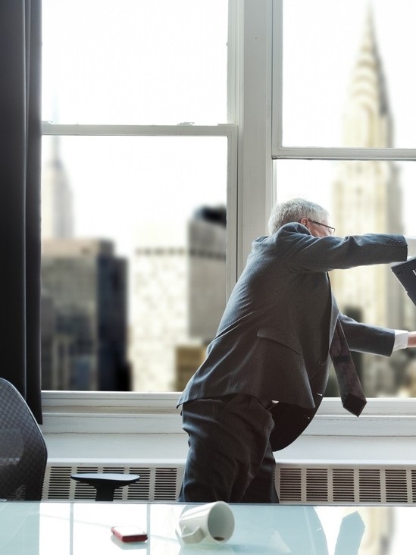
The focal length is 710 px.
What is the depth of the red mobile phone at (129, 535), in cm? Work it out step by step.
Edges: (112, 534), (147, 536)
True size parallel to the image plane ≈ 7.3 cm
Apparent size = √((147 − 112)² + (536 − 534)²) = 35 px
Depth = focal length × true size ÷ apparent size = 710 × 7.3 ÷ 35 = 148.1 cm
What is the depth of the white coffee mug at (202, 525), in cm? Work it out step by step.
Edges: (177, 522), (234, 522)
True size parallel to the image plane ≈ 11.3 cm
Apparent size = 234 − 177 = 57 px
Depth = focal length × true size ÷ apparent size = 710 × 11.3 ÷ 57 = 140.8 cm
